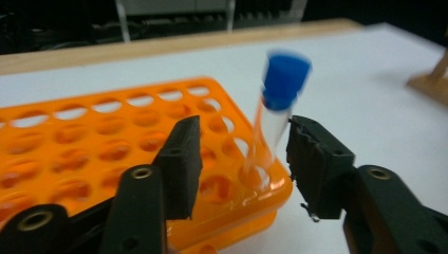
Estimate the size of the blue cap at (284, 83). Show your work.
Real size ≈ 2.1 cm
Edge pixels: (279, 110), (291, 54)
Size in the image = sqrt((291 - 279)^2 + (110 - 54)^2) = 57 px
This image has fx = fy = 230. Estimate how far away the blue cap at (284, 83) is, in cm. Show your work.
Distance from the camera = focal length * real size / size in the image = 230 * 2.1 / 57 = 8.5 cm
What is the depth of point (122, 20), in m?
1.41
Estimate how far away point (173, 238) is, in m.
0.10
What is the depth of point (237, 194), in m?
0.12
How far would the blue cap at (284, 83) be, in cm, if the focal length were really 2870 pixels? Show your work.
Distance from the camera = focal length * real size / size in the image = 2870 * 2.1 / 57 = 105.7 cm
